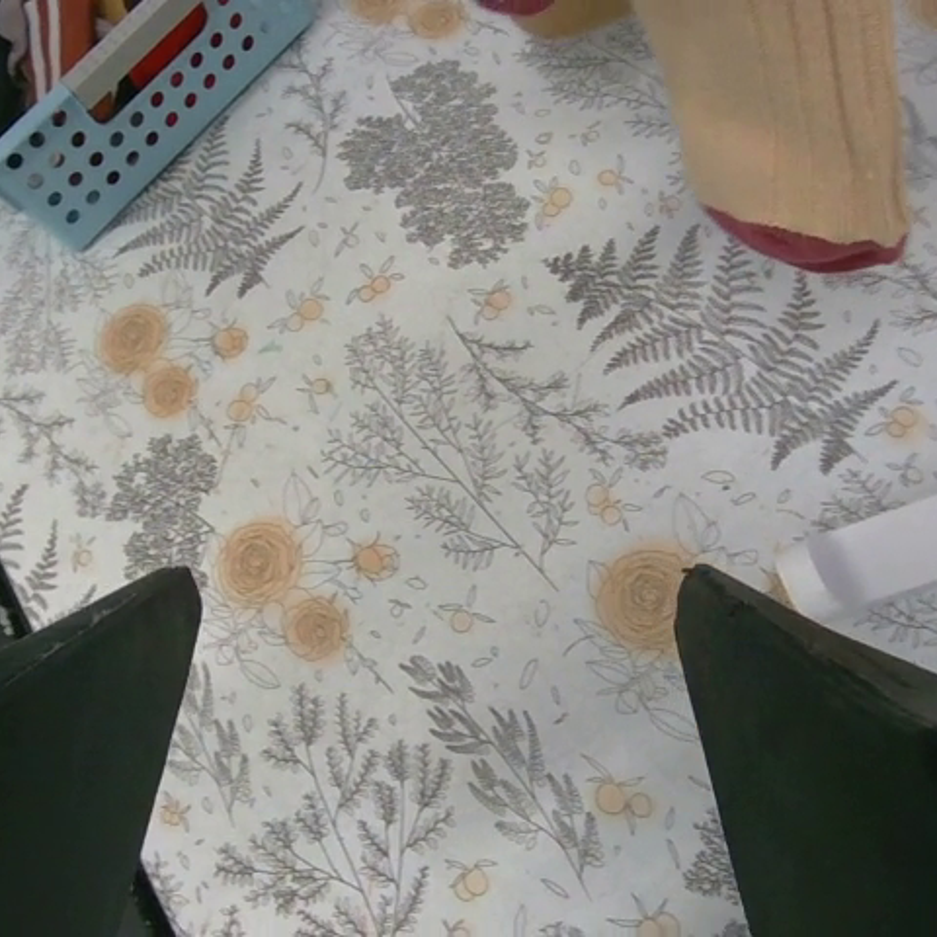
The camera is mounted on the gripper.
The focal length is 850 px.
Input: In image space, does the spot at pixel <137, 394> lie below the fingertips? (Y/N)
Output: N.
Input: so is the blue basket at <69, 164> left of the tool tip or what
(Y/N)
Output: Y.
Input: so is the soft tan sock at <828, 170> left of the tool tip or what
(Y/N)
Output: N.
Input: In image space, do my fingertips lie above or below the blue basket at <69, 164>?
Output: Below.
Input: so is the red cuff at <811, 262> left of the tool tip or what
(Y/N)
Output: N.
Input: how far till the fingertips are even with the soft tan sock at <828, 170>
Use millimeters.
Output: 145 millimeters.
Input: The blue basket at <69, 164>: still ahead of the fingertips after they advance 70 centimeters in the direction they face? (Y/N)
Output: N.
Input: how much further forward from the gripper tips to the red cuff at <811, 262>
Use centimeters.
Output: 21.5 centimeters.
